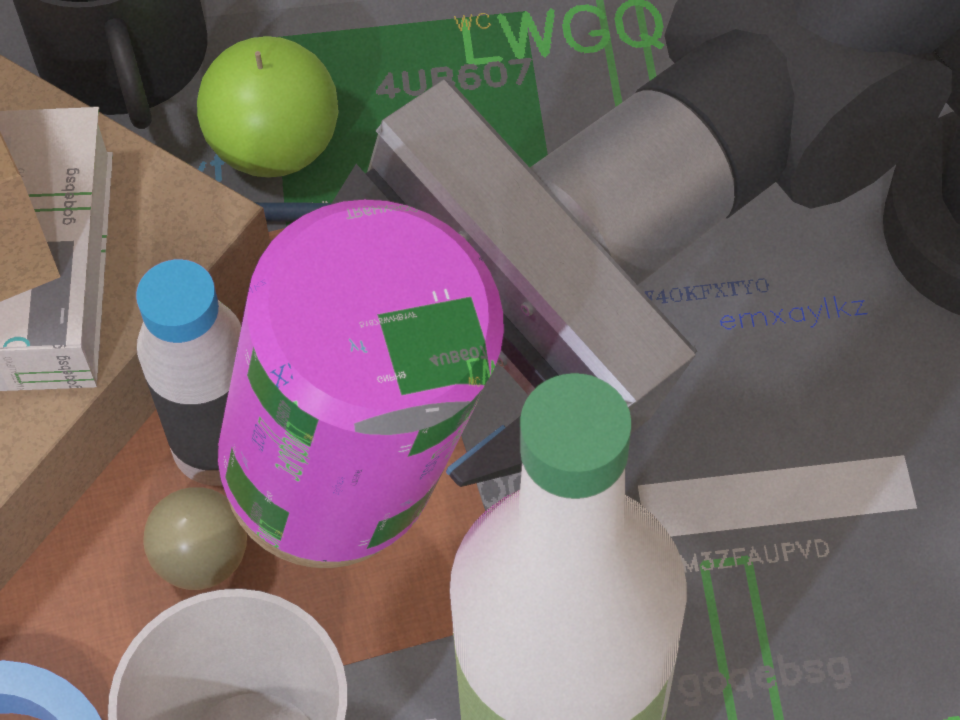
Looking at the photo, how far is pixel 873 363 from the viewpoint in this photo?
2.908ft

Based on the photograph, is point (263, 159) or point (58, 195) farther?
point (263, 159)

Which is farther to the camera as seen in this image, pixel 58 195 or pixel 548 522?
pixel 58 195

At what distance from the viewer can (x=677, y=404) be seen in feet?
2.881

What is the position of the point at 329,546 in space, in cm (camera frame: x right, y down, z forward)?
(-5.3, 6.6, 70.3)

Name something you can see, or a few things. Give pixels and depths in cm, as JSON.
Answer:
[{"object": "mug", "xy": [116, 50], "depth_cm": 89.3}, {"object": "jar", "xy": [354, 379], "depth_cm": 60.4}]

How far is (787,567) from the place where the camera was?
2.753 feet

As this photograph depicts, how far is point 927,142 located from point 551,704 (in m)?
0.392

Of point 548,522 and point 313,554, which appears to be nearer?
point 548,522

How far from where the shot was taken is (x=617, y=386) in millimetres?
673

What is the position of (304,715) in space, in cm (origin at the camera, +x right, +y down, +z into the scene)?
(-7.1, 14.5, 80.7)

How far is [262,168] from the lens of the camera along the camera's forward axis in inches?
35.91

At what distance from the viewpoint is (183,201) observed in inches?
34.37

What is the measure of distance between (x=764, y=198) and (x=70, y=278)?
0.326 meters

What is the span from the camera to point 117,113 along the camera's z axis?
3.155 feet

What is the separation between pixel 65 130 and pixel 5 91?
7.1 cm

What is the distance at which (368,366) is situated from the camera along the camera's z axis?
60.6 cm

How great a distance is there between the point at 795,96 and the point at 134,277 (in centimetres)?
29.7
